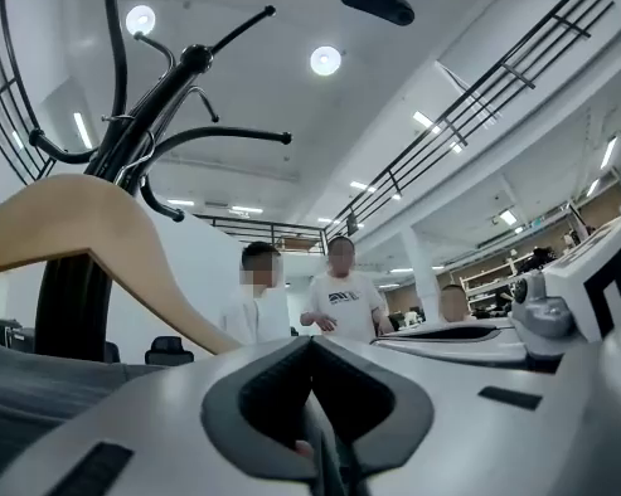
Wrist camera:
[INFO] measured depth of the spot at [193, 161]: 470.3 cm
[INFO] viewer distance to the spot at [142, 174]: 15.5 cm
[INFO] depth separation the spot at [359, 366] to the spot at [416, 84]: 296.5 cm
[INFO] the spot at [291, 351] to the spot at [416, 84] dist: 518.4 cm
